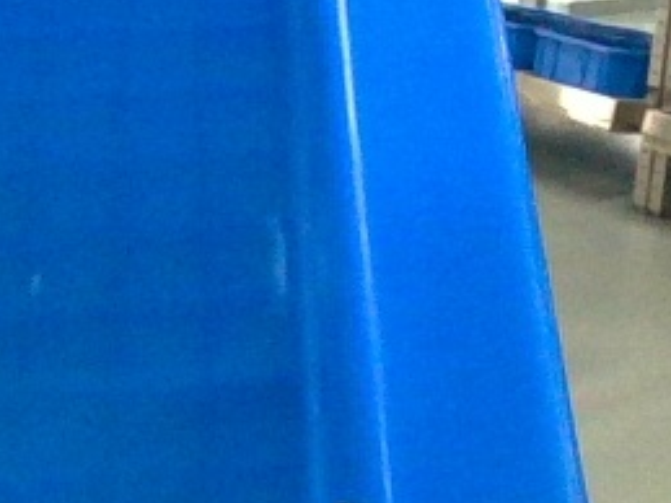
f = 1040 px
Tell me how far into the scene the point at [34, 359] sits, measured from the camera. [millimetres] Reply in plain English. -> The camera sees the point at [34, 359] at a depth of 242 millimetres.
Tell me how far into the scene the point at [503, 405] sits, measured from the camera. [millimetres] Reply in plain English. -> The camera sees the point at [503, 405] at a depth of 79 millimetres.
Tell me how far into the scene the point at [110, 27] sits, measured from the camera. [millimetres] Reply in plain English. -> The camera sees the point at [110, 27] at a depth of 276 millimetres.
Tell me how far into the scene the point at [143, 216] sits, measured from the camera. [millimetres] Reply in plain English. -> The camera sees the point at [143, 216] at a depth of 259 millimetres.
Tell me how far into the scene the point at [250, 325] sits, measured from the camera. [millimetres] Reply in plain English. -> The camera sees the point at [250, 325] at a depth of 246 millimetres.
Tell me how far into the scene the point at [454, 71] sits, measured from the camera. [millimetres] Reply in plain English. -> The camera sees the point at [454, 71] at a depth of 92 millimetres.
